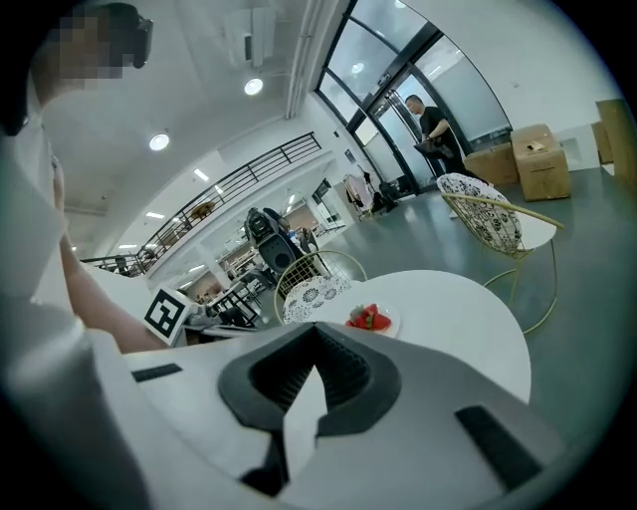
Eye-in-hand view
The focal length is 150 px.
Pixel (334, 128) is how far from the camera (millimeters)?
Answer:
3805
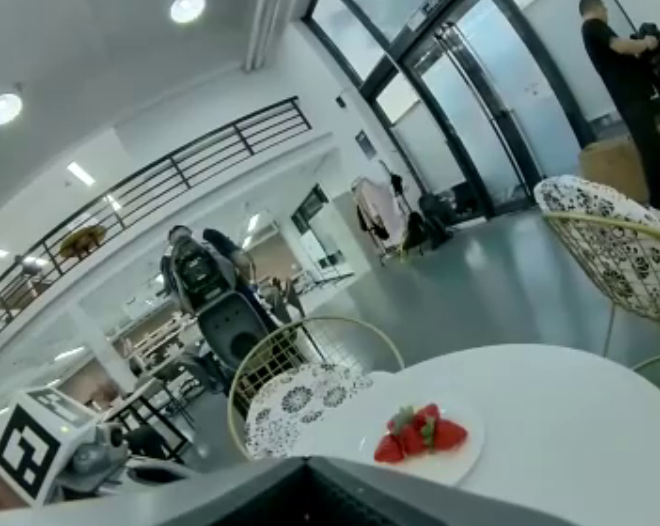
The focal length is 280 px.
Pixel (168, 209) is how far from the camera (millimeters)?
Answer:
4176
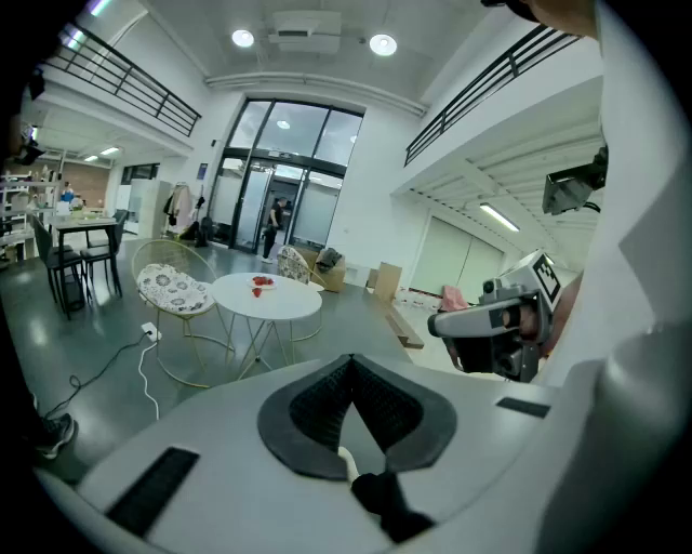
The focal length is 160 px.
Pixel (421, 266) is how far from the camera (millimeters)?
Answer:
4267
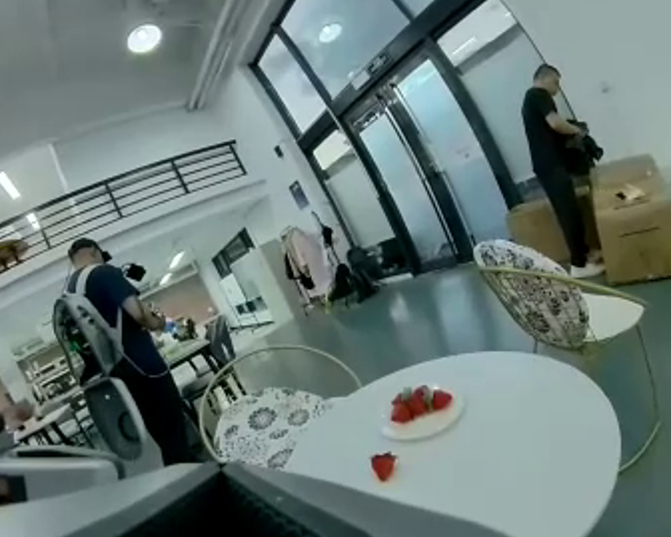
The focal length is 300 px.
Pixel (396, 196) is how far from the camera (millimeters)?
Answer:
4533
